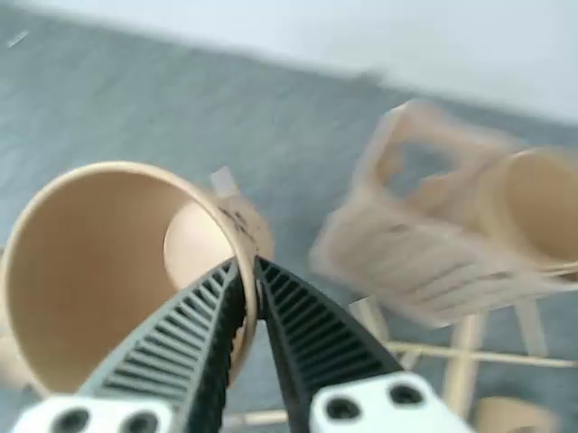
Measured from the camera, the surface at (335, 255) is 14.1 inches away.
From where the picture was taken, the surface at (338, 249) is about 13.5 inches away.
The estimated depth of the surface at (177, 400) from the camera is 3.1 inches.
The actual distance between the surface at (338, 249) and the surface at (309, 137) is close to 5.9 inches.
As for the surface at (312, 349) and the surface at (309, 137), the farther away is the surface at (309, 137).
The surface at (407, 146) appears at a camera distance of 17.7 inches.
